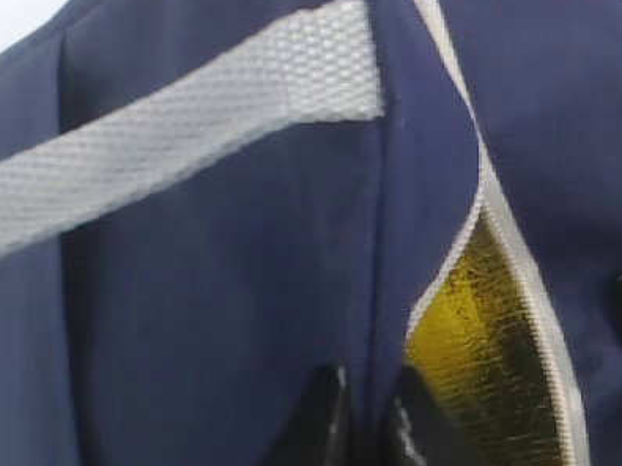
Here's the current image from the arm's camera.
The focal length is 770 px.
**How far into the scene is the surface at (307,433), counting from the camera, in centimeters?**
Depth: 9.4 centimeters.

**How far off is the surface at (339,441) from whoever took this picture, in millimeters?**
93 millimeters or so.

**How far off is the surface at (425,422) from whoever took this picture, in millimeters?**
About 97 millimeters from the camera.

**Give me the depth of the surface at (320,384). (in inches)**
I'd say 4.3 inches.

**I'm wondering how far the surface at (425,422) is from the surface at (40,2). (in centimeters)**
roughly 34.7 centimeters

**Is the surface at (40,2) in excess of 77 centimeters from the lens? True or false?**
false

